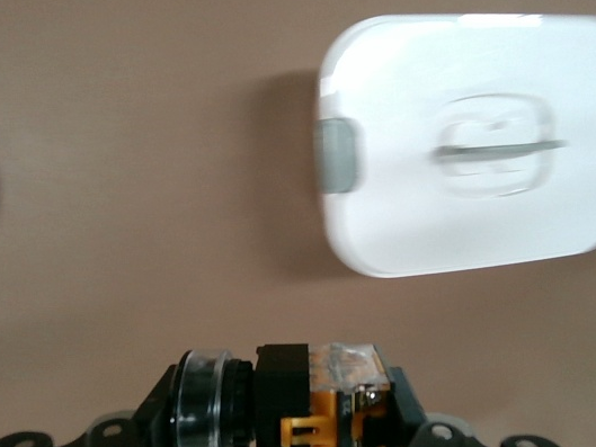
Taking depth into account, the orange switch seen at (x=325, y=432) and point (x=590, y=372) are 72.6 cm apart.
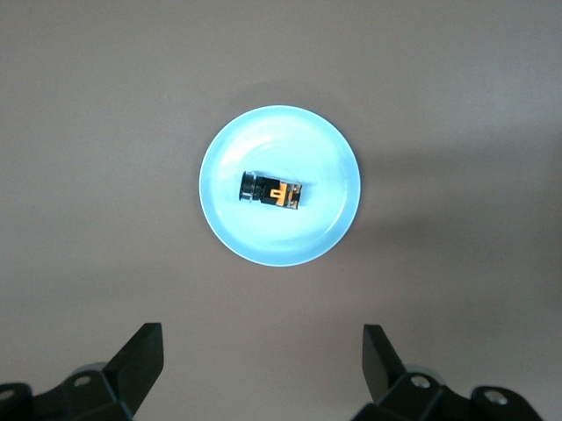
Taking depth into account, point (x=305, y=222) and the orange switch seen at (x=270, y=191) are 6.4 cm apart.
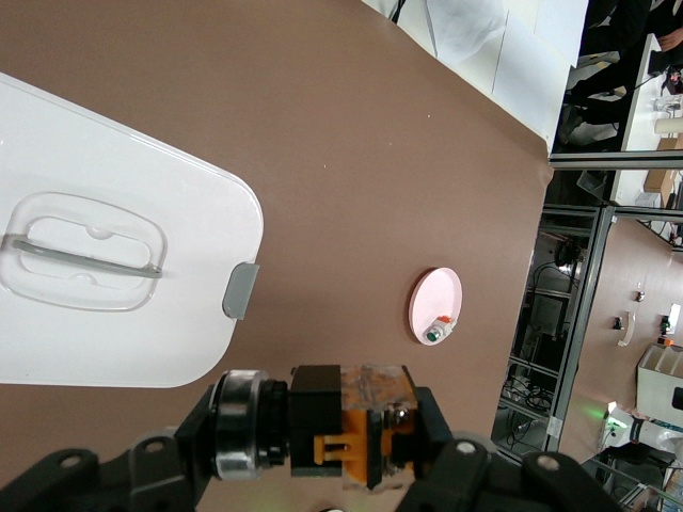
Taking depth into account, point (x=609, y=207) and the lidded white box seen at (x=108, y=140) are 178.5 cm apart.
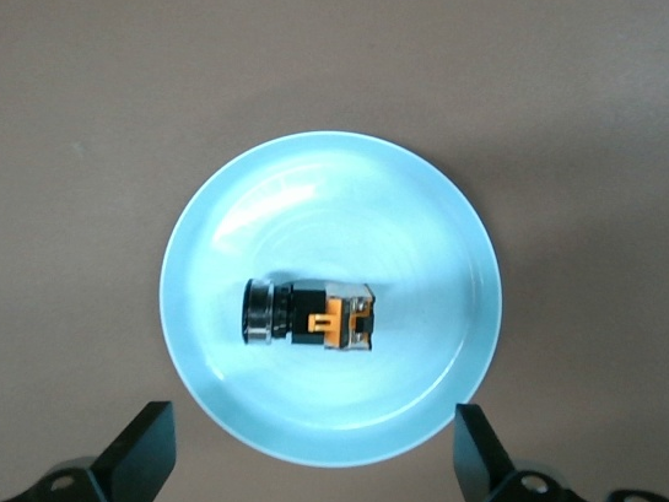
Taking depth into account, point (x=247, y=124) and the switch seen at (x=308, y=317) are 11.4 cm apart.
